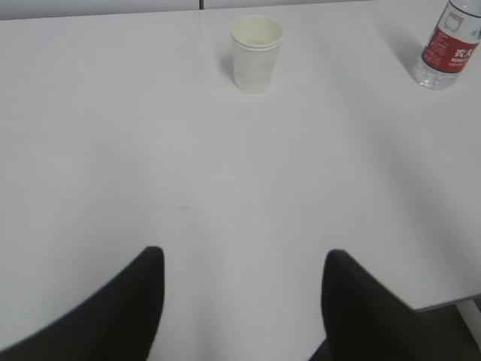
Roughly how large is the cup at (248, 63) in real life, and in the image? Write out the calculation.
True size ≈ 10.1 cm
Edge pixels: (242, 90), (260, 16)
Size in the image = sqrt((260 - 242)^2 + (90 - 16)^2) = 76 px
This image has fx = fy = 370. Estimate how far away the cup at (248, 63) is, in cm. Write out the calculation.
Distance from the camera = focal length * true size / size in the image = 370 * 10.1 / 76 = 49.2 cm
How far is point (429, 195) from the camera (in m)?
0.431
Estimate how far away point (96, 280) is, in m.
0.349
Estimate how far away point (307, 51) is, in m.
0.603
